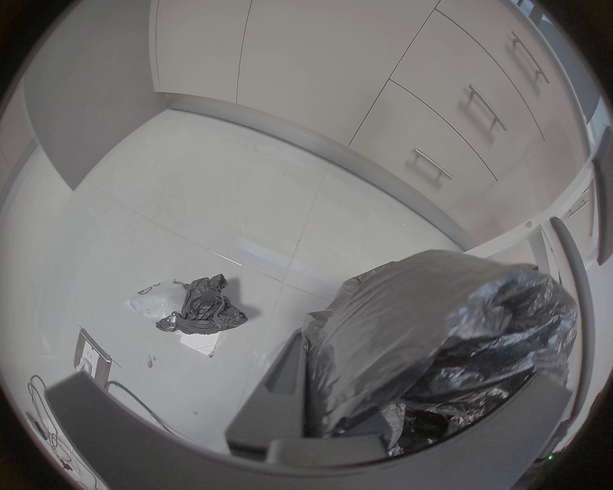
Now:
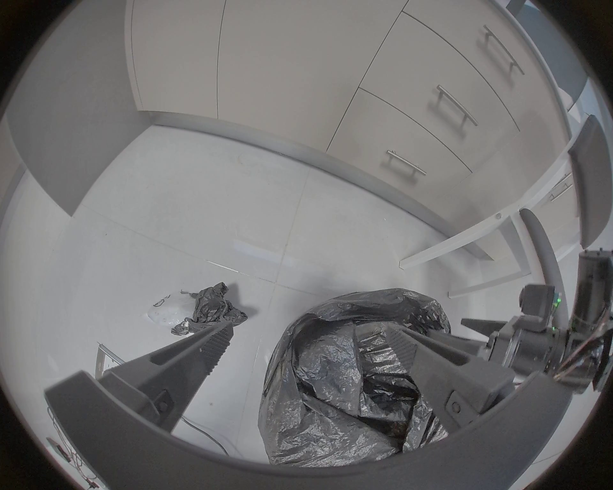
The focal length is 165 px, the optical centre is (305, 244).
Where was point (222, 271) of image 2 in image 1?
[224, 263]
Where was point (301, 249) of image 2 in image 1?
[315, 247]
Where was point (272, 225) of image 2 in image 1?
[285, 218]
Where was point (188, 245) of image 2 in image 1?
[189, 230]
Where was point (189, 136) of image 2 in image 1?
[205, 121]
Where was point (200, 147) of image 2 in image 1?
[215, 132]
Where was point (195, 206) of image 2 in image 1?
[202, 190]
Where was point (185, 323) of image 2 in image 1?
[172, 319]
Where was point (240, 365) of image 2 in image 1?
[233, 374]
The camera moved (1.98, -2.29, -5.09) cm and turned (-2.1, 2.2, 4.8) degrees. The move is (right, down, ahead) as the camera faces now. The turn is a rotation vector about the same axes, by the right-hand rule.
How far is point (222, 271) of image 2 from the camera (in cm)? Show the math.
In image 1: (224, 263)
Lens distortion: too large to triangulate
Depth by eye ≈ 36.7 cm
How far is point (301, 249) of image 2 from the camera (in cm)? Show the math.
In image 1: (315, 247)
Lens distortion: small
With the camera's turn undone = (315, 247) rotated by (2.1, -2.2, -4.8) degrees = (309, 240)
Parallax in y = 240 - 249 = -9 px, too small to triangulate
Depth by eye ≈ 45.3 cm
